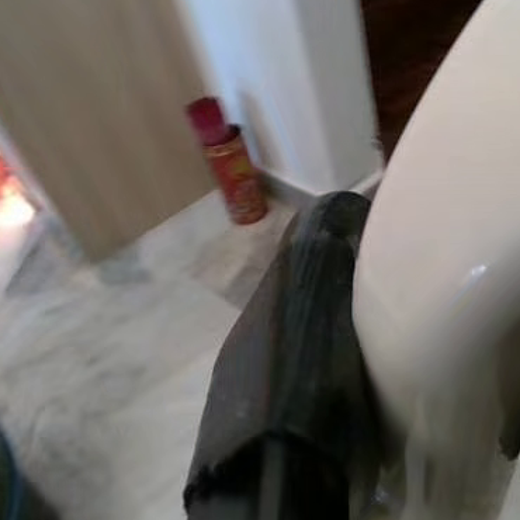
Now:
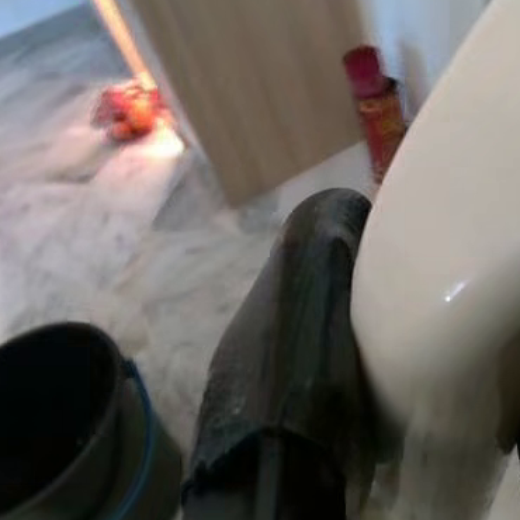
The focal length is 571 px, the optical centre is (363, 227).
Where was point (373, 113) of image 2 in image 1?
[223, 157]
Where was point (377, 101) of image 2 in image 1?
[225, 147]
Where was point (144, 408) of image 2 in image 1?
[6, 462]
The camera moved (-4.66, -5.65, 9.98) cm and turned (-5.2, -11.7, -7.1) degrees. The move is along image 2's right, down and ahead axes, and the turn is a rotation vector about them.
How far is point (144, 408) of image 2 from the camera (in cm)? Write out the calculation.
In image 1: (6, 462)
Lens distortion: small
Without the rotation = (6, 462) rotated by (5.2, 11.7, 7.1) degrees = (139, 351)
Shift in y = 351 - 408 = -57 px
Pixels from centre = 351 - 227 = 124 px
Depth = (focal length * move down - pixels from centre * move ahead) / shift = (571 * (-5.65) - 124 * 9.98) / (-57) = (-3226.15 - 1237.52) / (-57) = -4463.67 / (-57) = 78.3 cm
